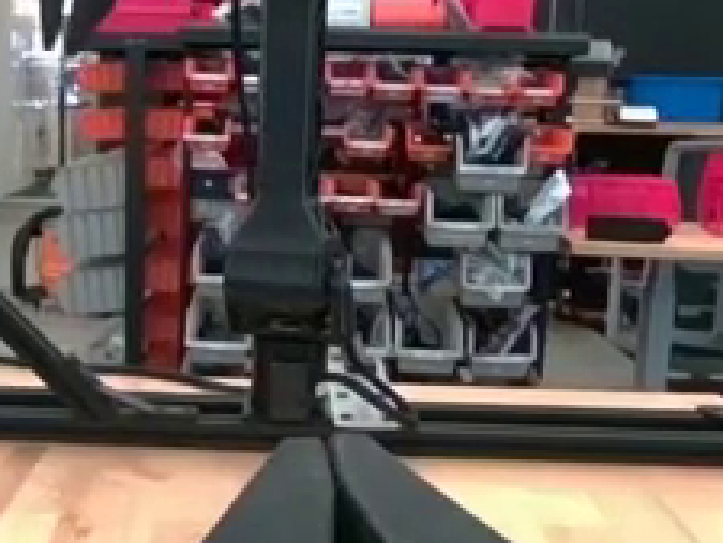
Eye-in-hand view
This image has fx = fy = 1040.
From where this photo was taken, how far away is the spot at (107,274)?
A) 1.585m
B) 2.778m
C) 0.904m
B) 2.778m
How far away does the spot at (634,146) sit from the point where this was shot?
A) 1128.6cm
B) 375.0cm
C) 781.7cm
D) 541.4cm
B) 375.0cm
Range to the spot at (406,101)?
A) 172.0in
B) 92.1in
B) 92.1in
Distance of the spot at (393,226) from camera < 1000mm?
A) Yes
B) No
B) No
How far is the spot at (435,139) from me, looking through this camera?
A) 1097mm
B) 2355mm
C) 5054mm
B) 2355mm
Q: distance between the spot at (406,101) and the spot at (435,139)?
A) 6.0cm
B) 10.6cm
B) 10.6cm
